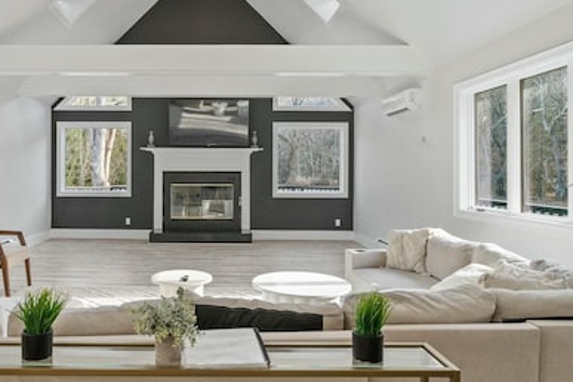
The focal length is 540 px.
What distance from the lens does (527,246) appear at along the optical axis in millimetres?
4517

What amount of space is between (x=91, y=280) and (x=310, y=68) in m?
3.43

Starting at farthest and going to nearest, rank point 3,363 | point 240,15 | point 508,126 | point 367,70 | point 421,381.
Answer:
point 240,15, point 367,70, point 508,126, point 421,381, point 3,363

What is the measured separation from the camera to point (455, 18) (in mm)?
4958

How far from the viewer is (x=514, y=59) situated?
465 centimetres

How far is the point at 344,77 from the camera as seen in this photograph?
25.7 ft

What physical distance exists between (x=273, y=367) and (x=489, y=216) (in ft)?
13.1

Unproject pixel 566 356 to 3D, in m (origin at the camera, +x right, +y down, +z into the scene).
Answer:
(0.97, 0.58, 2.07)

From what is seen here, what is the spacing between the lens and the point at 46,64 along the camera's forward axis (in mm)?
5788

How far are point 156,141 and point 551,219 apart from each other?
6494mm

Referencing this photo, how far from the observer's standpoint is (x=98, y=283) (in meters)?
5.65

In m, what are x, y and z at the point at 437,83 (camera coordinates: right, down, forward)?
(1.66, -1.21, 6.24)

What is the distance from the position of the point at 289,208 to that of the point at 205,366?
26.3 ft

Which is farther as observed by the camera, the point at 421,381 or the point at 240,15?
the point at 240,15

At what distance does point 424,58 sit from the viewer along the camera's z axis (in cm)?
616

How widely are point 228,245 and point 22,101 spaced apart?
3.88 m

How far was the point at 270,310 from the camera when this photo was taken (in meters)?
2.00

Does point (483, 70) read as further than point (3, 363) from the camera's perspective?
Yes

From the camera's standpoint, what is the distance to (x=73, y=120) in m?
8.97

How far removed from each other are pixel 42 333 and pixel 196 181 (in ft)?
25.2

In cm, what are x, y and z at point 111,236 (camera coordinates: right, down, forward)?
(-305, 79, 911)

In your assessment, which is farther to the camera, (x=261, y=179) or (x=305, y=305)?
(x=261, y=179)

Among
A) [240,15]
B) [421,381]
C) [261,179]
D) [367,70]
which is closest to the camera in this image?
[421,381]
